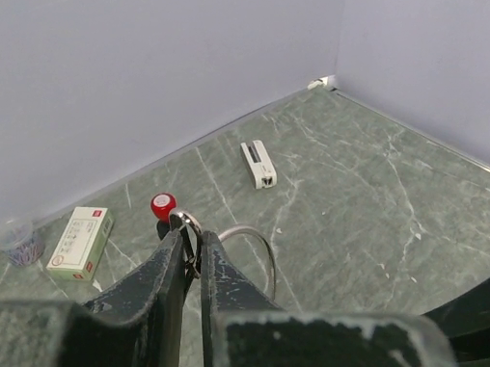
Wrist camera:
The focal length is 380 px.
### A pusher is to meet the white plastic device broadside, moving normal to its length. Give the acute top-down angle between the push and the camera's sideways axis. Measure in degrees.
12°.

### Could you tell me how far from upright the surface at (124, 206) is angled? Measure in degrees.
90°.

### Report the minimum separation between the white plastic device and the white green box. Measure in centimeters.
23 centimeters.

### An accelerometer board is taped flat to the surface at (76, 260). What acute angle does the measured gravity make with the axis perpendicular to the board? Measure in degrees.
4°.

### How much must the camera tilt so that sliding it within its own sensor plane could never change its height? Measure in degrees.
46°.

